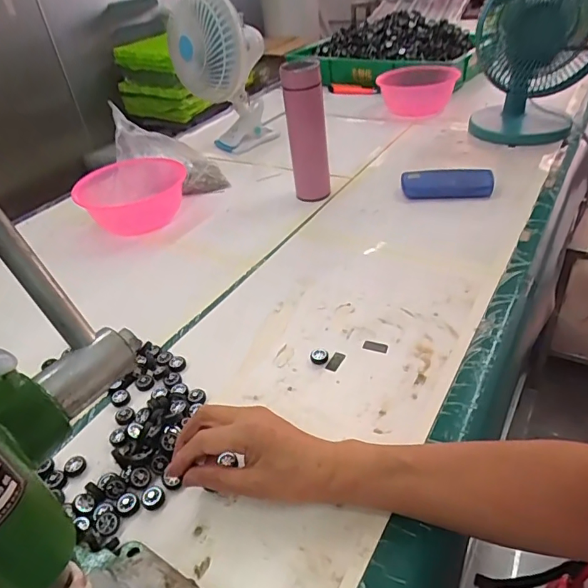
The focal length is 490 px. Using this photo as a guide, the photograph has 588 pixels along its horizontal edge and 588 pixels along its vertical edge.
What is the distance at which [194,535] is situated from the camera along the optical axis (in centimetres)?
40.5

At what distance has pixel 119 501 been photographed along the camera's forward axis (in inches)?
16.91

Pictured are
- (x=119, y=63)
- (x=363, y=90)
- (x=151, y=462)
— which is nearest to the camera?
(x=151, y=462)

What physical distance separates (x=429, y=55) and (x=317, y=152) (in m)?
0.76

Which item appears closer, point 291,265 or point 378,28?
point 291,265

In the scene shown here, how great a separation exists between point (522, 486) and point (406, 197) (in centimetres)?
56.4

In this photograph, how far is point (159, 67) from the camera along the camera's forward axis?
81.01 inches

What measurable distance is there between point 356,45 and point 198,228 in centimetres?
96.4

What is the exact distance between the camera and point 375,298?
621 millimetres

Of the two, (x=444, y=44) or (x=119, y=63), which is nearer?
(x=444, y=44)

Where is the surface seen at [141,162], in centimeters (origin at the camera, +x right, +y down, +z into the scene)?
(-28.5, -24.6, 90.6)

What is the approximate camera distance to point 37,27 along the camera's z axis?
198.6 centimetres

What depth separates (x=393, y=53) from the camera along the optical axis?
1379mm

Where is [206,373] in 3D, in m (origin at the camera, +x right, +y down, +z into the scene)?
(-0.098, 0.089, 0.542)

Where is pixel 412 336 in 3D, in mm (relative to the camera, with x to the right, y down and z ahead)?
(138, 49, 565)

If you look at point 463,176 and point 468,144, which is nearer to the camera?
point 463,176

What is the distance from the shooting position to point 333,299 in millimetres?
631

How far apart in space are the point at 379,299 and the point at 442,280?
0.09 metres

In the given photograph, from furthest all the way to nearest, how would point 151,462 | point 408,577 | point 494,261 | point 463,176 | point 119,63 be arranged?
point 119,63, point 463,176, point 494,261, point 151,462, point 408,577

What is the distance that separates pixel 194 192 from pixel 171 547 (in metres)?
0.68

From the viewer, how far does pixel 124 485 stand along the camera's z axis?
441mm

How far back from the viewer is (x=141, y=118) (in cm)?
234.8

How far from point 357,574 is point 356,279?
0.38 meters
